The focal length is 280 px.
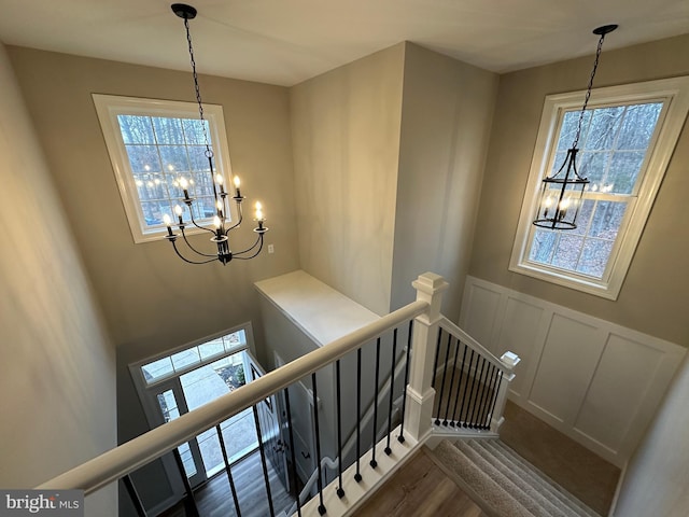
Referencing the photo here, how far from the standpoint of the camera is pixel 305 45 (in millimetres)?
2250

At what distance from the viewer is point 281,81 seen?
3275 millimetres

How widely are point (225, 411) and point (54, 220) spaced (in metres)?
2.49

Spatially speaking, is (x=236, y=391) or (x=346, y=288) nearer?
(x=236, y=391)

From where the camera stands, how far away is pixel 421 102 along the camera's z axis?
243cm

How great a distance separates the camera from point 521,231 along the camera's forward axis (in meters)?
3.21

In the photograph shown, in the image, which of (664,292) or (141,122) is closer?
(664,292)

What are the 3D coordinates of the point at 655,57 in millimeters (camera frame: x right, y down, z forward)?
(2449, -1583, 2205)

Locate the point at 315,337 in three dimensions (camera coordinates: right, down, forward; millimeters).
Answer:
(-291, 808, 2855)

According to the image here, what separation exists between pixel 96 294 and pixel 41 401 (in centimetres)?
189

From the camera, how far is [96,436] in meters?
1.87

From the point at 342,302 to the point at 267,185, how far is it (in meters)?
1.81

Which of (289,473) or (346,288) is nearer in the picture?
(346,288)

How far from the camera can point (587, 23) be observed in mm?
1895

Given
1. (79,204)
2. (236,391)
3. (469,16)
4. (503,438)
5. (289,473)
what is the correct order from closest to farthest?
(236,391)
(469,16)
(79,204)
(503,438)
(289,473)

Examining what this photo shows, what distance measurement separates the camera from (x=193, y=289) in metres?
3.48

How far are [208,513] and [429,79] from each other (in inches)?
228

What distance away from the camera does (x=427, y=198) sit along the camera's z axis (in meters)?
2.84

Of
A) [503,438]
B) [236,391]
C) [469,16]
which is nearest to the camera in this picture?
[236,391]

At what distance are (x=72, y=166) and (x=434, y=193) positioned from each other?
11.3 feet

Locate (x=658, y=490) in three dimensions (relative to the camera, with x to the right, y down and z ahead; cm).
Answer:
(173, 128, 154)

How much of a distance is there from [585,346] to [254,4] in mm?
4159

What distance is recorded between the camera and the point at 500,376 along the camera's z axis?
2.63 metres
